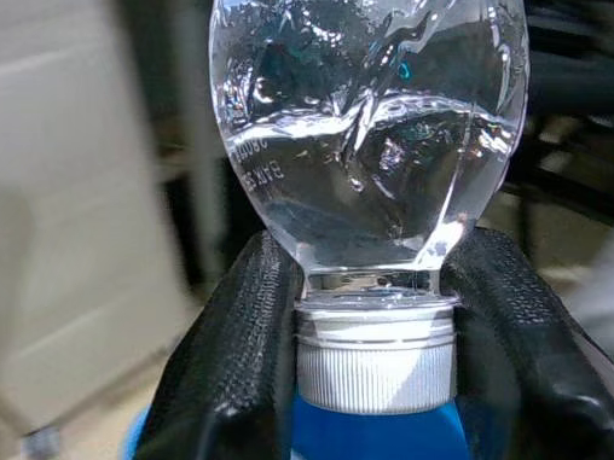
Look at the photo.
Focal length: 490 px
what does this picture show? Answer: An upside-down clear bottle with a white screw cap, positioned between two black gripper fingers.
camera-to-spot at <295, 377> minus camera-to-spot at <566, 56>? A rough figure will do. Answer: Estimated -75 centimetres.
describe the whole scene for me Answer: A clear plastic bottle with liquid inside is upside down between two black textured gripper fingers, with its ribbed white cap pointing down. There is something bright blue below the cap. The background is blurry, with a pale surface on the left and dark shapes on the right.
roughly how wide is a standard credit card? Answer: A standard credit card is about 8.6 cm wide.
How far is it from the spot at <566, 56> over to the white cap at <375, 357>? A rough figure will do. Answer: Approximately 94 centimetres.
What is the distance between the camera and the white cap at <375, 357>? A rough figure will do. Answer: 7 centimetres, roughly.
